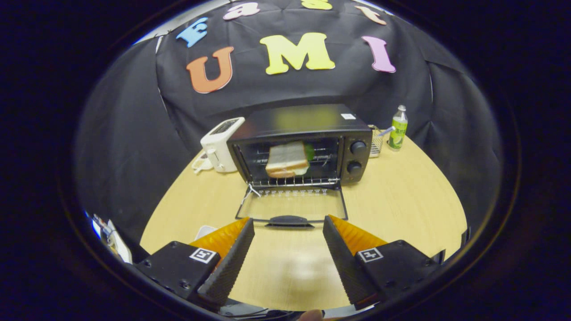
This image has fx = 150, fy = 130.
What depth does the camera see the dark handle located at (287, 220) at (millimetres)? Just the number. 275
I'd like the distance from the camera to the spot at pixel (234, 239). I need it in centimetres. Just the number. 10.0
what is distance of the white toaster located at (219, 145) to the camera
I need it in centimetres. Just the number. 41.4
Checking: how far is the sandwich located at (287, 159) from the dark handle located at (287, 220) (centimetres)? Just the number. 15.5
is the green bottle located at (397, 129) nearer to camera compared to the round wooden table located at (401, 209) no
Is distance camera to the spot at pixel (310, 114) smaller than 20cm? no
